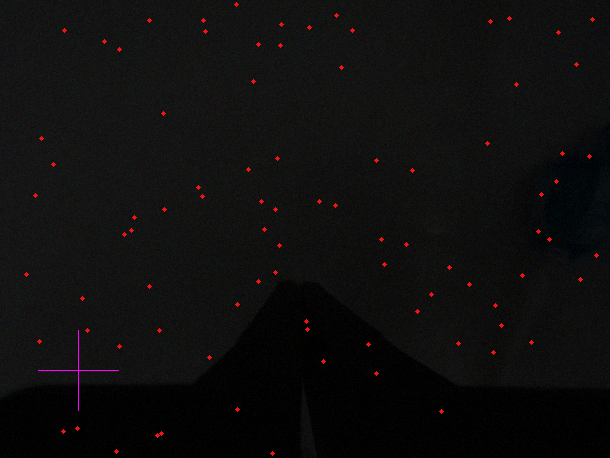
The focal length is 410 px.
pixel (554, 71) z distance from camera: 11.7 cm.
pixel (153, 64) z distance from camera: 12.4 cm.
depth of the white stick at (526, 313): 13.1 cm.
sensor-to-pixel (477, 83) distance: 11.8 cm.
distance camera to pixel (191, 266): 12.8 cm.
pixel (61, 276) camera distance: 13.2 cm.
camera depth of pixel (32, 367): 13.5 cm.
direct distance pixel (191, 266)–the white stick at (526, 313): 10.4 cm.
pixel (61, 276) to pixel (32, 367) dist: 3.5 cm.
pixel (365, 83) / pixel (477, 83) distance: 3.0 cm.
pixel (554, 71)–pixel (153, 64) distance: 11.5 cm.
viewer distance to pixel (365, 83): 12.0 cm.
